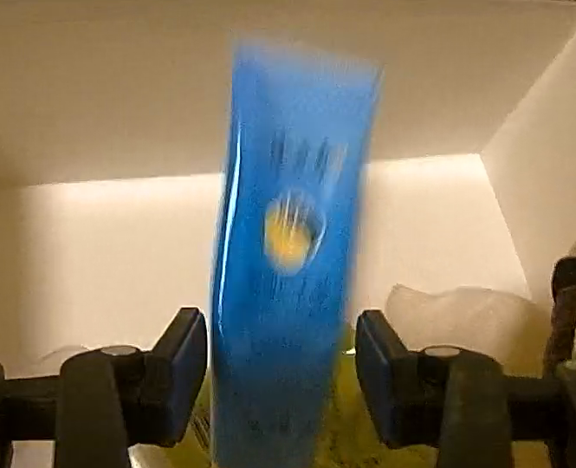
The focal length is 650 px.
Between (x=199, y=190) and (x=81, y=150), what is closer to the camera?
(x=81, y=150)

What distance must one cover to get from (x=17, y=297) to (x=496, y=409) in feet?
0.63

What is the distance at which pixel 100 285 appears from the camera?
0.24 metres

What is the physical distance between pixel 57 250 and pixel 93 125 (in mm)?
54

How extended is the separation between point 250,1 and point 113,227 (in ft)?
0.37

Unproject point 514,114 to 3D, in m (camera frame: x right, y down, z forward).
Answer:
(0.101, -0.052, 0.272)

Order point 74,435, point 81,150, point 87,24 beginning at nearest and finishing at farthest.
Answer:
point 74,435 < point 87,24 < point 81,150

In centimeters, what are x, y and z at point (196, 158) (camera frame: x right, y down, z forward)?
(-3.6, -3.0, 25.2)

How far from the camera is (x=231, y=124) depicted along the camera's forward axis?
184 mm

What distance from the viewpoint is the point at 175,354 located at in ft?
0.40

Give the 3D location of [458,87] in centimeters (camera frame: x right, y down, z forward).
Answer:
(6.8, -5.7, 24.6)

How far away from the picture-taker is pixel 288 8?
0.18m

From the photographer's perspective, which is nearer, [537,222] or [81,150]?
[81,150]

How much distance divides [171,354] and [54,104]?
0.12 meters

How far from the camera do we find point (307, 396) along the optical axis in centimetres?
15.9

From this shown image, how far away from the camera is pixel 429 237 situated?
280mm

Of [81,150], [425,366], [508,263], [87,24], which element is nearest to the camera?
[425,366]

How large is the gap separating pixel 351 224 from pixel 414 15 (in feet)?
0.25

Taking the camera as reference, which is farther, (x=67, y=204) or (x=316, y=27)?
(x=67, y=204)

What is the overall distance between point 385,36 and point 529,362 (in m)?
0.12

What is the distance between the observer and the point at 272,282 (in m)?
0.16

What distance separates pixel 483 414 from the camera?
0.277 feet

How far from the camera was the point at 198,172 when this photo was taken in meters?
0.26
